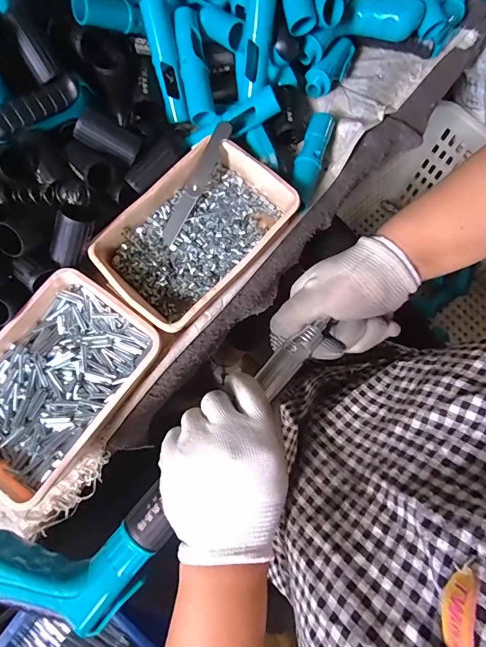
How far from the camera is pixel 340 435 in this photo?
297mm

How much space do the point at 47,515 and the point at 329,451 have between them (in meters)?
0.28

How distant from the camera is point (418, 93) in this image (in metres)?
0.47

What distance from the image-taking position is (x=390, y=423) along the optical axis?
269mm

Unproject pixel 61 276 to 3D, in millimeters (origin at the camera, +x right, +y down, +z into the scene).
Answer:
(-186, -48, 382)

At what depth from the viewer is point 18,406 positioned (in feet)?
1.20

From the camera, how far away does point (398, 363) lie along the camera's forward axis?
0.31 metres

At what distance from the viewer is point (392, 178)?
0.98 meters

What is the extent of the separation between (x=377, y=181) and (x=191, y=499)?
0.99m

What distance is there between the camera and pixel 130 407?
37.6 centimetres

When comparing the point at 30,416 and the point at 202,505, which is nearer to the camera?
the point at 202,505

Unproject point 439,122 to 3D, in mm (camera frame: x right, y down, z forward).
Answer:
(415, -426, 781)

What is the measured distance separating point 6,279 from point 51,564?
0.834 feet

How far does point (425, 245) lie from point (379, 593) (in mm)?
234

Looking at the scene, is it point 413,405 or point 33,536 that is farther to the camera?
point 33,536

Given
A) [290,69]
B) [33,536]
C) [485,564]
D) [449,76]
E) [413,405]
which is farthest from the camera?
[449,76]

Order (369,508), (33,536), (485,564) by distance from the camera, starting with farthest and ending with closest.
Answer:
(33,536), (369,508), (485,564)

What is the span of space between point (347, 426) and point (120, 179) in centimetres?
33.8

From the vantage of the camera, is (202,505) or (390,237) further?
(390,237)

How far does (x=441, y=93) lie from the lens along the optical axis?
1.603 ft

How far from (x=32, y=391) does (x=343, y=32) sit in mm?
542

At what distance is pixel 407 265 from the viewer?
0.934 feet

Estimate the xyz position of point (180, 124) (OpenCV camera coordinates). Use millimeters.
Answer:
(-76, -245, 454)
